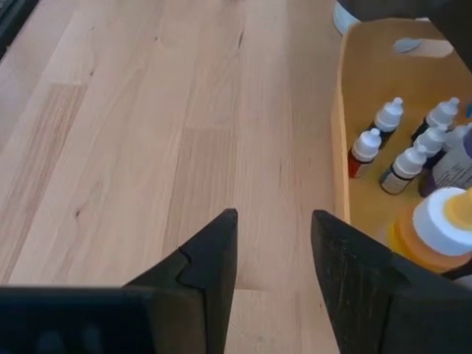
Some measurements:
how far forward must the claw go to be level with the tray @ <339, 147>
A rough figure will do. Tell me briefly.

11 cm from the fingertips.

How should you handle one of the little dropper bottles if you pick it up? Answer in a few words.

Gently, keeping it upright

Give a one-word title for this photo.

Workbench

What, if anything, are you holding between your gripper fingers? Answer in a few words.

Nothing, the gripper is empty

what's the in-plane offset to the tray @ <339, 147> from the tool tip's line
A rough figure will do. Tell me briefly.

I'd say 5 cm right and 0 cm up.

